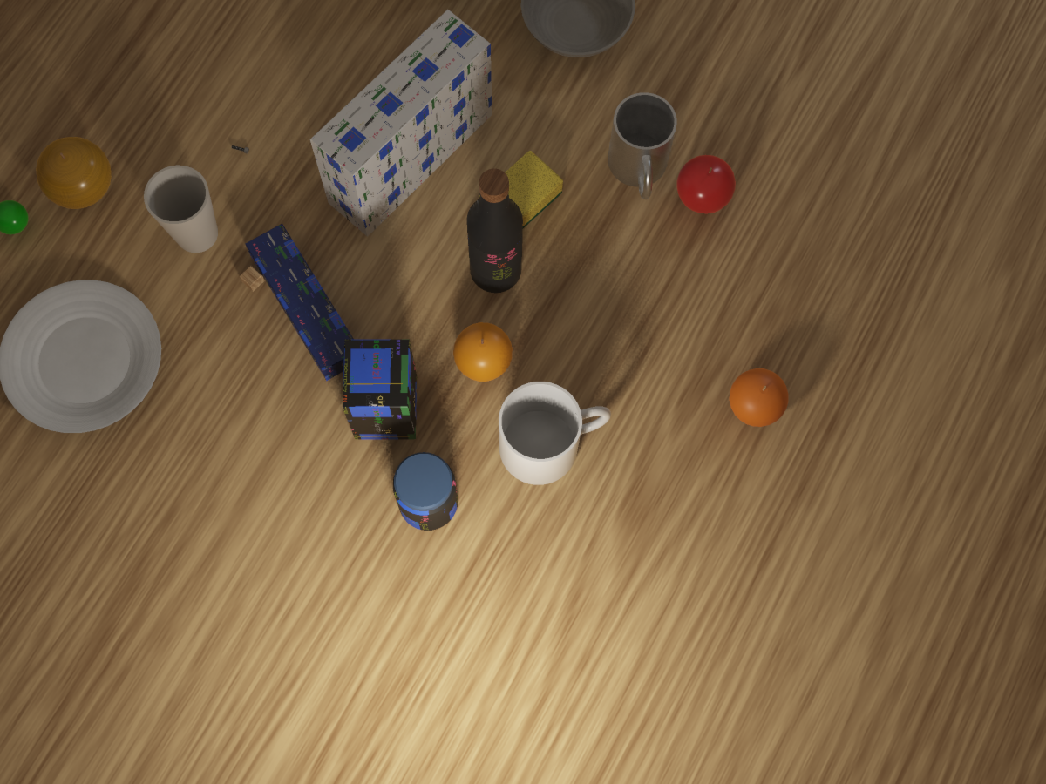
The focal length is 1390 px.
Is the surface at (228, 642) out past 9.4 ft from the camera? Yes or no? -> No
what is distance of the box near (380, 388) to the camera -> 4.7 ft.
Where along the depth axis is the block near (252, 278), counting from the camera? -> I'd estimate 5.2 ft.
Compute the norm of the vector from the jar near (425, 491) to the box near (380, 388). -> Around 0.4 ft, point to point.
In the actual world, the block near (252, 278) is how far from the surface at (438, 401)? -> Looks like 0.8 ft.
